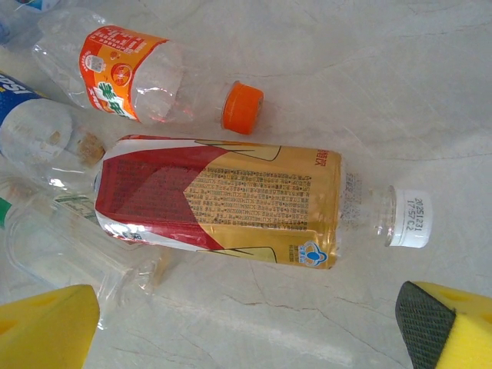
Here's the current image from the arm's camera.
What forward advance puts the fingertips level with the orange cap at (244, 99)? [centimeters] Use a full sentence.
Projected onto the approach axis, the distance from the fingertips to the orange cap at (244, 99) comes to 11.9 centimeters.

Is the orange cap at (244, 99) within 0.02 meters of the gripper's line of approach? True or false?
false

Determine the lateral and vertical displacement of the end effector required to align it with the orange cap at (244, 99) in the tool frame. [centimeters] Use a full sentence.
The alignment correction needed for the orange cap at (244, 99) in the gripper's frame is 0.1 centimeters to the left and 3.8 centimeters up.

